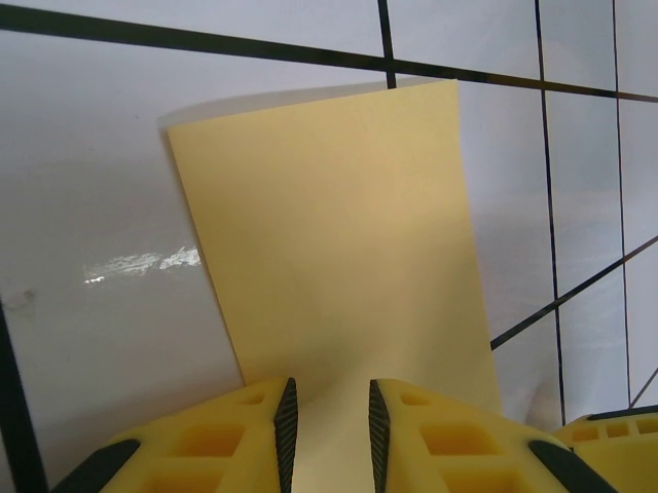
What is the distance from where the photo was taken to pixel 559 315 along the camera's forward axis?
0.194m

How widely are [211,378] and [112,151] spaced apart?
0.049 meters

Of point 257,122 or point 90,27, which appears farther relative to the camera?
point 257,122

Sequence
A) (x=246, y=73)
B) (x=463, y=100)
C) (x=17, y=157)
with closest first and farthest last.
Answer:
(x=17, y=157), (x=246, y=73), (x=463, y=100)

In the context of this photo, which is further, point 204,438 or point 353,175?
point 353,175

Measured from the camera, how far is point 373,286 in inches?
4.52

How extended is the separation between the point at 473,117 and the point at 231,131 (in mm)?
95

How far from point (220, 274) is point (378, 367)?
5.6 cm

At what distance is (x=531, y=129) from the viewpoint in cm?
17.2

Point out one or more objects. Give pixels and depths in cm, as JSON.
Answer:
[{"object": "sheet", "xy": [329, 227], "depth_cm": 10.4}]

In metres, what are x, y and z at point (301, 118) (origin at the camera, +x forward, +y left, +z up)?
(0.098, 0.006, 0.031)

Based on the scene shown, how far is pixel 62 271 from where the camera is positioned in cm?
6.8

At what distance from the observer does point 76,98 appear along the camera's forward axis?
69 mm

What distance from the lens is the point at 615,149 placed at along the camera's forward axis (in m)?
0.239

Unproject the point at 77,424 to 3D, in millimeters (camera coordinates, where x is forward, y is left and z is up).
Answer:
(70, 44, -31)

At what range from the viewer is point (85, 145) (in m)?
0.070

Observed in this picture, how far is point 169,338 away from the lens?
0.262 ft
